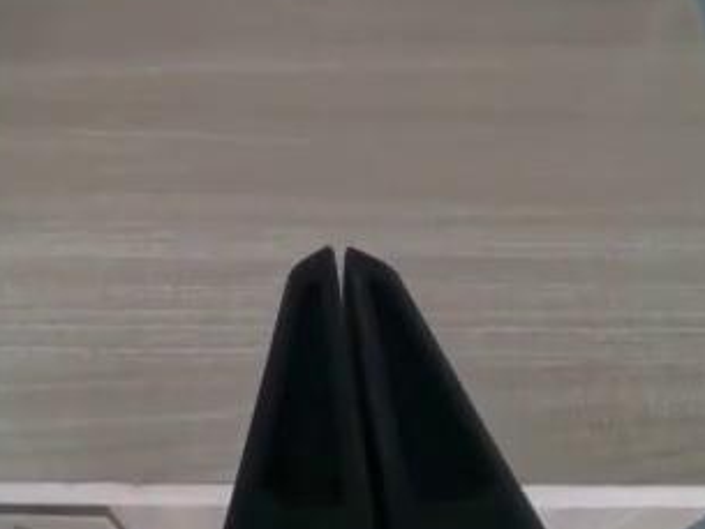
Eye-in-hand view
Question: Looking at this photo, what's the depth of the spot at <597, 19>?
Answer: 51.7 cm.

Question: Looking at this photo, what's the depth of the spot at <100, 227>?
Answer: 39.7 cm.

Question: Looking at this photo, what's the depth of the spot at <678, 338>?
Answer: 39.0 cm.

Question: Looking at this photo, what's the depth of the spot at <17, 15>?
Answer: 49.1 cm.

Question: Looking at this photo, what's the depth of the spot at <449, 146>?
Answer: 44.6 cm.

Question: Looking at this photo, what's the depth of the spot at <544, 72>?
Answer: 48.6 cm.

